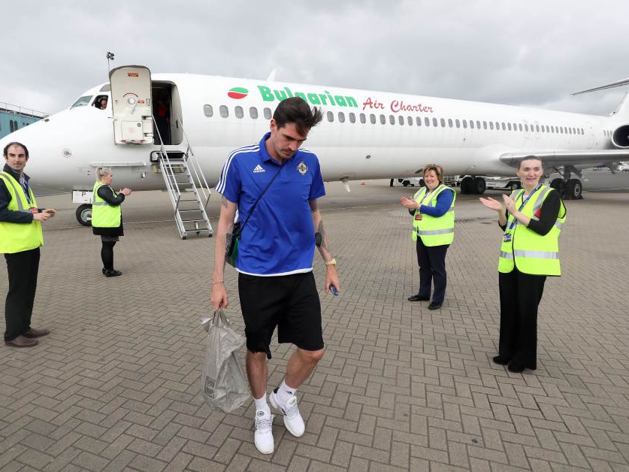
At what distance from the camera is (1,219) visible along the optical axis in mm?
3823

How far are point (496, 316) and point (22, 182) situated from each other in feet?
17.2

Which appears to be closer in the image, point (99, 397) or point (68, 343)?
point (99, 397)

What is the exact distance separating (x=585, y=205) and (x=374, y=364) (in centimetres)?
1671

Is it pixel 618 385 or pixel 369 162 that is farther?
pixel 369 162

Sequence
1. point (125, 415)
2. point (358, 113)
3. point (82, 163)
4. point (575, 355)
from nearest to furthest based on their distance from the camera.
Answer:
point (125, 415) < point (575, 355) < point (82, 163) < point (358, 113)

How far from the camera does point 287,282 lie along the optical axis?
8.24ft

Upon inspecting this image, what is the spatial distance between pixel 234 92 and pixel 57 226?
6209 millimetres

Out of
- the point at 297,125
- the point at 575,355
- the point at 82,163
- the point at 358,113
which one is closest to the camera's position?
the point at 297,125

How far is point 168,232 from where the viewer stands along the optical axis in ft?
35.7

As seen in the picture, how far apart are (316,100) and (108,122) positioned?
592 centimetres

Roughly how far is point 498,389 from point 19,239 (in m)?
4.38

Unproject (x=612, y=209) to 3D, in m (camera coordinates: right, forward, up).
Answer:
(10.89, 15.44, 0.98)

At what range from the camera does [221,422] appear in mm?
2929

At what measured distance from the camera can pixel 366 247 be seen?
29.6ft

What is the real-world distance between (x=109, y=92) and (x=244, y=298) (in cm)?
1001

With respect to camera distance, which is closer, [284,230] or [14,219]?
[284,230]

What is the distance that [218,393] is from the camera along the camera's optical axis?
2524mm

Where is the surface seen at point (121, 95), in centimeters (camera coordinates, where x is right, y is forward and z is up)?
(-454, 997, 331)

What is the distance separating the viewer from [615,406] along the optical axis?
9.96 feet

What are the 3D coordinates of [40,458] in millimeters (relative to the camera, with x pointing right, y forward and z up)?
(-1642, 2548, -1338)

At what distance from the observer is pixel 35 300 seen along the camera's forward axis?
548cm

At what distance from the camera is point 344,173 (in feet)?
46.5
